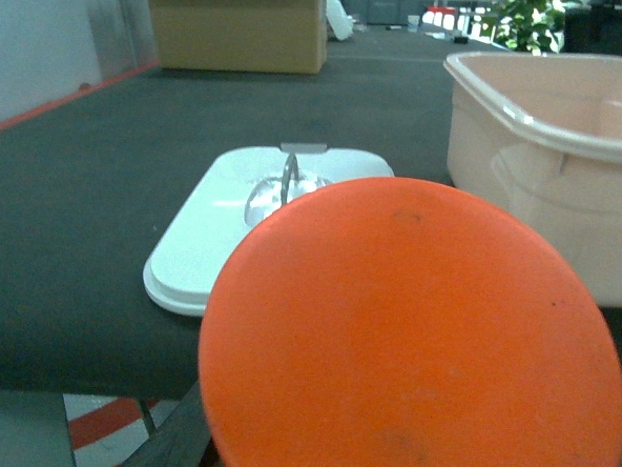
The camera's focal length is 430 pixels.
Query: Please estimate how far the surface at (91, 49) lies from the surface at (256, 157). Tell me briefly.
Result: Straight line: 74.5 cm.
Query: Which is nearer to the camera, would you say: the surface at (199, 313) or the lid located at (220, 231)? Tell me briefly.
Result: Closer: the surface at (199, 313)
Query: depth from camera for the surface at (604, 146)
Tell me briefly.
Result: Around 23.2 cm.
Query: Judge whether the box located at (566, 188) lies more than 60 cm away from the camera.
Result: no
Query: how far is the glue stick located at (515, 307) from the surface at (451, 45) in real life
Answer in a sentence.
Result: I can't spot any glue stick.
